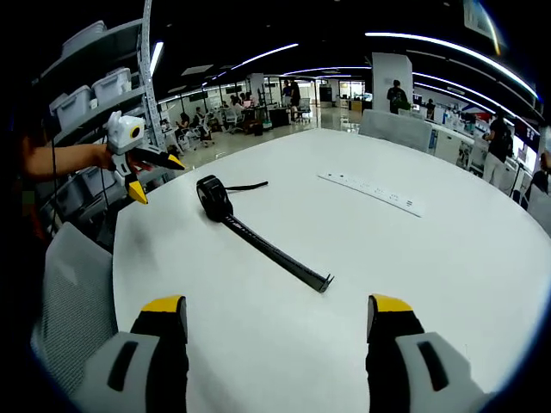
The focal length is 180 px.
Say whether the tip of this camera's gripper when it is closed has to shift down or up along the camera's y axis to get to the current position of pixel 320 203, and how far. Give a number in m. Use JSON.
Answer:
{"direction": "up", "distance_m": 0.082}

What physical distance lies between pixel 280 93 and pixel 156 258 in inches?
259.33

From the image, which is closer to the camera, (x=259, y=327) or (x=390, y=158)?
(x=259, y=327)

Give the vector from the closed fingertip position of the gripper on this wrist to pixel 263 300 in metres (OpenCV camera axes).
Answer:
(-0.023, 0.054, 0.094)

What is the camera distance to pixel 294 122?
4.974 m

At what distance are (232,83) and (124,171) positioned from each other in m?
6.631

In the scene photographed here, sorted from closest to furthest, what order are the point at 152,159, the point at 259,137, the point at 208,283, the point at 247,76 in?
the point at 208,283
the point at 152,159
the point at 259,137
the point at 247,76

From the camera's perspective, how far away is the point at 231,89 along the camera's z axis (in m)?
5.108

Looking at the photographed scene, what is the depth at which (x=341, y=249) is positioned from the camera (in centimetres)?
27.5

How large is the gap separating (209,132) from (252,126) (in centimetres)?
112.2

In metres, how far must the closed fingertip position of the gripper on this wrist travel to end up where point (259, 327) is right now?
0.103

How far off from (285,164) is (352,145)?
360 millimetres

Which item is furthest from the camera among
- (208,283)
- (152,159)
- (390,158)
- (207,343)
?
(390,158)

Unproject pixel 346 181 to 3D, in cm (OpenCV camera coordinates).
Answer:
(17.8, -8.1, 44.8)

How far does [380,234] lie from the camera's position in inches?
11.33

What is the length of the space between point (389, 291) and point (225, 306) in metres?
0.225

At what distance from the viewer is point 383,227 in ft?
0.985

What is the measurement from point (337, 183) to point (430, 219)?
254mm

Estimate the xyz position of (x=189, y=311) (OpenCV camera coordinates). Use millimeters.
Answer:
(-124, 139, 206)

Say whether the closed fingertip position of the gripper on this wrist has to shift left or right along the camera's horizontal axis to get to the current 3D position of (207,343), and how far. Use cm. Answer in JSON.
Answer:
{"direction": "left", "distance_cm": 9.1}

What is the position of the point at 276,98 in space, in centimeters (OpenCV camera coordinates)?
(-5.3, -392.8, 536.0)

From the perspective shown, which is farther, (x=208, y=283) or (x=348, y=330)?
(x=208, y=283)

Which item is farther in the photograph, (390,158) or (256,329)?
(390,158)

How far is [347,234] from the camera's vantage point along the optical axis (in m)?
0.300

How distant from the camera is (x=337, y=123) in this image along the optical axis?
415.2 cm

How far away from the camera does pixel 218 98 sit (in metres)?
5.104

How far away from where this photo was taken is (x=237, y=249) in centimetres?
30.0
